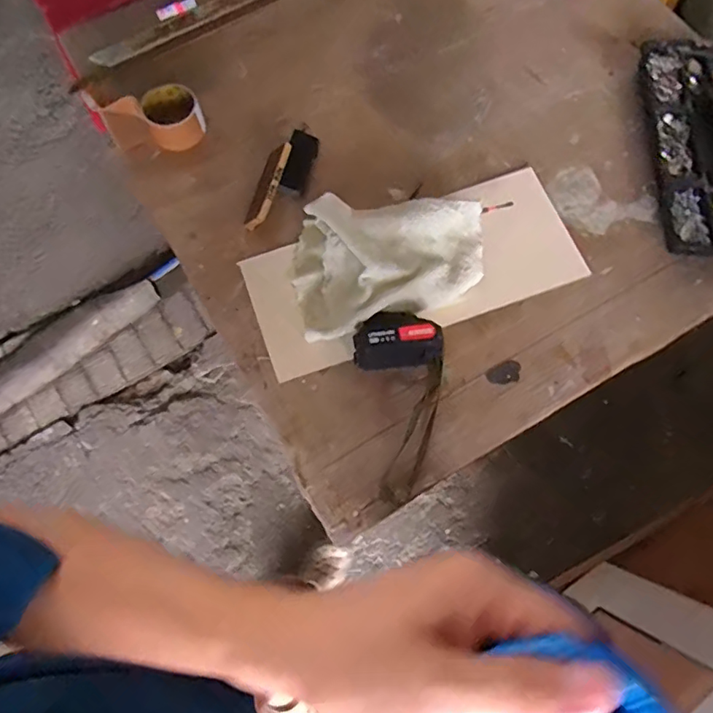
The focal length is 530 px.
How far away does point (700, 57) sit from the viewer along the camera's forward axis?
826 millimetres

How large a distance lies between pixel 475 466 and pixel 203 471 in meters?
0.710

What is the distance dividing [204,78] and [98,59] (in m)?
0.174

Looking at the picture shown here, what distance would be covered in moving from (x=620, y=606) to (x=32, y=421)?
60.49 inches

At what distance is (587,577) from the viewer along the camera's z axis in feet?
4.267

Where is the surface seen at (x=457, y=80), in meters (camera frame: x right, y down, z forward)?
(0.160, -0.437, 0.845)

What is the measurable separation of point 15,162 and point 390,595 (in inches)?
80.12

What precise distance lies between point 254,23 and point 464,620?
0.975 meters

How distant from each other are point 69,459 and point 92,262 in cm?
57.6

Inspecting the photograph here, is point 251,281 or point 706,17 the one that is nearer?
point 251,281

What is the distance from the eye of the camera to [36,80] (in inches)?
74.07

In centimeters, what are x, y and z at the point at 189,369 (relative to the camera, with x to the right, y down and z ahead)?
(-47.1, 3.8, 150.6)

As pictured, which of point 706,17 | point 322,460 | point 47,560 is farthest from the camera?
point 706,17

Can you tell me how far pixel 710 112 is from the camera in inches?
29.55

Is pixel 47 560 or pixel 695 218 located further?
pixel 695 218

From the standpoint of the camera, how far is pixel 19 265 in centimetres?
159.7

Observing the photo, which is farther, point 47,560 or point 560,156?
point 560,156

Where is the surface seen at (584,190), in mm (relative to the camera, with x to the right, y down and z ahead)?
(333, -242, 780)

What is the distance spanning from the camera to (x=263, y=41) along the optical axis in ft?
2.910

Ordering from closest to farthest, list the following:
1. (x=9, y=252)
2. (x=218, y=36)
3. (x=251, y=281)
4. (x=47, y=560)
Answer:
(x=47, y=560), (x=251, y=281), (x=218, y=36), (x=9, y=252)

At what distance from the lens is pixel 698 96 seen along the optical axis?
0.802m

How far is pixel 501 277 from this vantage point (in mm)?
725

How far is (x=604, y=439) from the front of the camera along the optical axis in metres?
1.367
